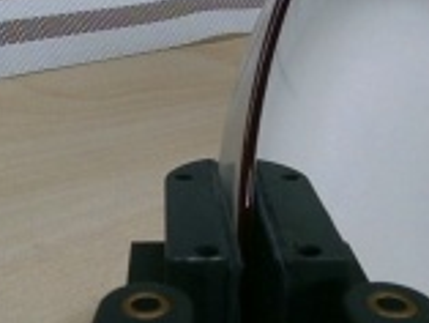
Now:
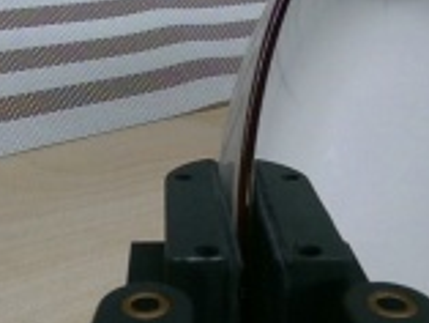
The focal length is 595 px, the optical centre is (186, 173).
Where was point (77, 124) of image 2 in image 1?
[75, 51]
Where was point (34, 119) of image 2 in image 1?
[30, 44]
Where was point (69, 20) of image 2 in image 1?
out of view
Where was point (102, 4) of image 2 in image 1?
out of view
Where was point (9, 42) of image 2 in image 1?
out of view
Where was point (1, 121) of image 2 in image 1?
out of view
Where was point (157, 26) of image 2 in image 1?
out of view
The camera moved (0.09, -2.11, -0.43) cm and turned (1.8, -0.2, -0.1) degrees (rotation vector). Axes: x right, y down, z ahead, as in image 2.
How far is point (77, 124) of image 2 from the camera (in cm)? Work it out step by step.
In image 1: (75, 51)
Lens distortion: small
Without the rotation = (75, 51) rotated by (-1.8, 0.2, 0.1) degrees = (78, 70)
Shift in y = 70 - 124 = -54 px
Pixels from centre = 70 - 173 = -103 px
Depth = (focal length * move down - pixels from centre * move ahead) / shift = (595 * (-2.11) - (-103) * (-0.43)) / (-54) = (-1255.45 - 44.29) / (-54) = -1299.74 / (-54) = 24.1 cm
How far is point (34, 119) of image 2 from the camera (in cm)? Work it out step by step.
In image 1: (30, 44)
Lens distortion: small
Without the rotation = (30, 44) rotated by (-1.8, 0.2, 0.1) degrees = (33, 63)
Shift in y = 63 - 119 = -56 px
Pixels from centre = 63 - 173 = -110 px
Depth = (focal length * move down - pixels from centre * move ahead) / shift = (595 * (-2.11) - (-110) * (-0.43)) / (-56) = (-1255.45 - 47.3) / (-56) = -1302.75 / (-56) = 23.3 cm
